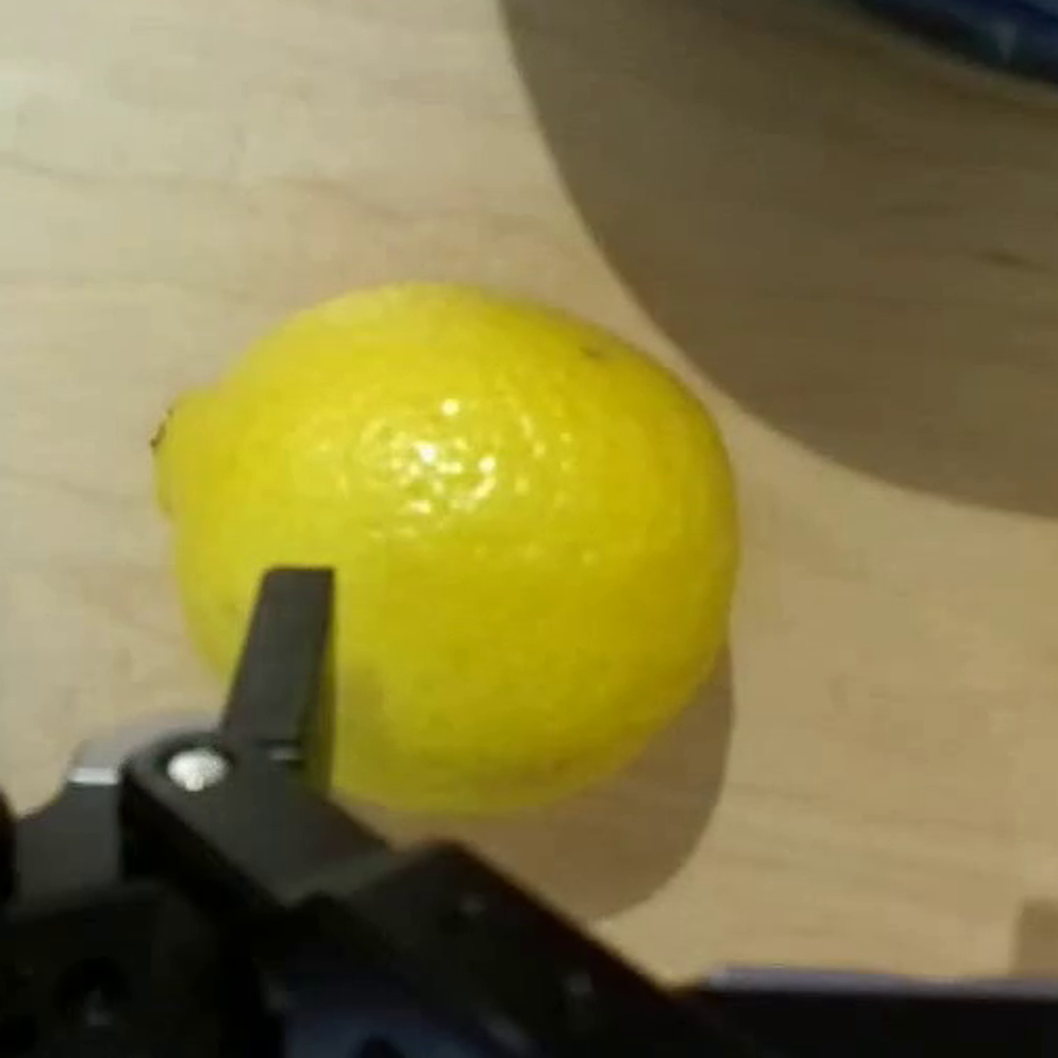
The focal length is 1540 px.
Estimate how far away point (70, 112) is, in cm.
22.2
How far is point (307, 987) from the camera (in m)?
0.094
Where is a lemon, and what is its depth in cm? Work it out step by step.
Pixel: (446, 446)
Edges: (262, 339), (656, 732)
Span in pixels = √((656 − 262)² + (732 − 339)²) = 556 px
Physical span ≈ 7.0 cm
Distance from the camera = focal length × physical span / span in pixels = 1540 × 7.0 / 556 = 19.4 cm
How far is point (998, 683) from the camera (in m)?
0.249
